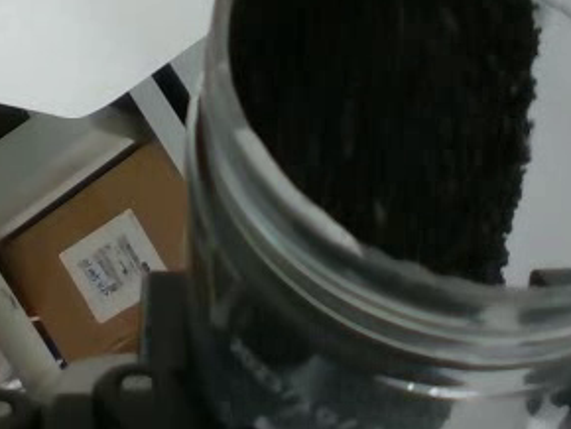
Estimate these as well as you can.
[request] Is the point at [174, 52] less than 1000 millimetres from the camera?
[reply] Yep
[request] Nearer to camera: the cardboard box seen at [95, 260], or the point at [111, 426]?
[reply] The point at [111, 426]
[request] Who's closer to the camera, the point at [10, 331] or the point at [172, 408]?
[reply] The point at [172, 408]
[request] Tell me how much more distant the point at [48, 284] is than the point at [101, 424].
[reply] 1218 millimetres
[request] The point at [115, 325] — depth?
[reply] 1350 millimetres
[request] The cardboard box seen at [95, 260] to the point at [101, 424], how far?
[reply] 1227 millimetres
